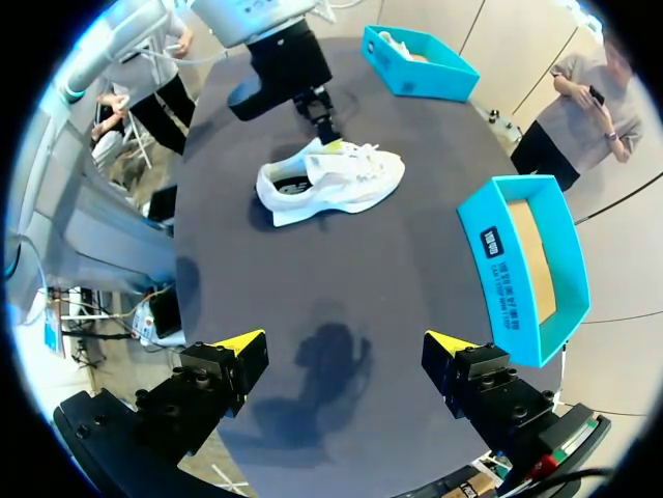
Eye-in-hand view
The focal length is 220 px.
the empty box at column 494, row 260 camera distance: 35.8 cm
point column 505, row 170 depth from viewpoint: 50.0 cm
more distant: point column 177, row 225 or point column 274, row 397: Point column 177, row 225
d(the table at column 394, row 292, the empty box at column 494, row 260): 21.5 cm
